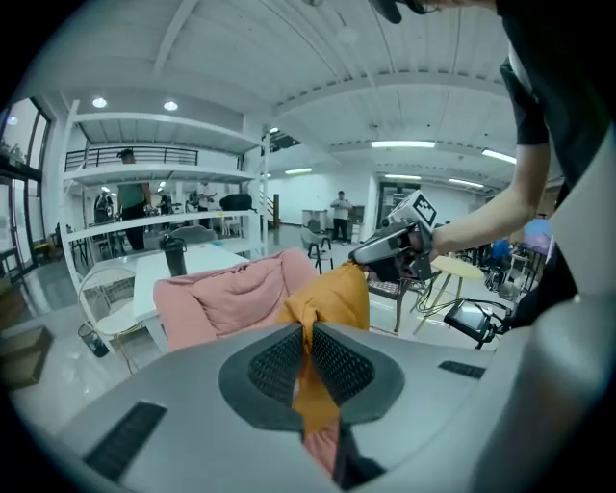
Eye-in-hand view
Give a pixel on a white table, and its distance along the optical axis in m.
(192, 259), 0.794m
